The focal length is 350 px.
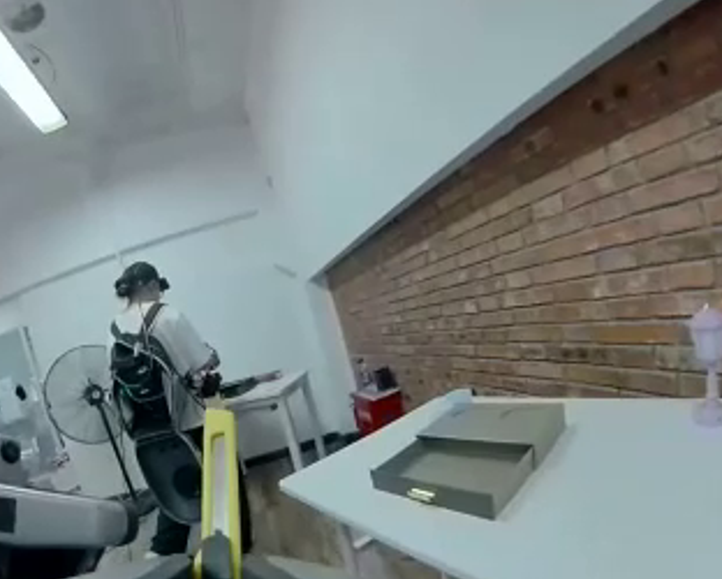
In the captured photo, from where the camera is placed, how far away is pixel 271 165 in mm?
2827

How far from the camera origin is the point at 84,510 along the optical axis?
106 mm

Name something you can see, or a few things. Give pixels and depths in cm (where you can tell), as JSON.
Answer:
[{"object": "table", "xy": [642, 529]}, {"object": "knife", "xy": [218, 519], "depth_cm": 9.3}, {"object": "box", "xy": [477, 459], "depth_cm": 60.7}, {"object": "person", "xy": [144, 334]}]

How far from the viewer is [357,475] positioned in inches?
26.06

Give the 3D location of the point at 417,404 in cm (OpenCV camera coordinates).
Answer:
(34.2, 62.8, 198.7)

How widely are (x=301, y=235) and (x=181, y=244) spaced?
3.211 ft

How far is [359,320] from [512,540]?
2.127 m

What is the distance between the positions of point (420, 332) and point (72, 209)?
110.19 inches

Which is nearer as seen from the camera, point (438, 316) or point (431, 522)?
point (431, 522)

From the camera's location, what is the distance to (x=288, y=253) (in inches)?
115.14

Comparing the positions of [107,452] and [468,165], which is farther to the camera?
[107,452]

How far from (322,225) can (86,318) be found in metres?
2.003

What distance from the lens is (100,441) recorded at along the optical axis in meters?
1.949

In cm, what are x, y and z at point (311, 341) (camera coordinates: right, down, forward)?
(-40.0, 42.8, 290.9)

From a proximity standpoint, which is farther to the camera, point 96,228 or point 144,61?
point 96,228

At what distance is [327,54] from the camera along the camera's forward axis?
155.4 cm

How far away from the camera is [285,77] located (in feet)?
6.659

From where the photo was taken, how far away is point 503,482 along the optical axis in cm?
46.6
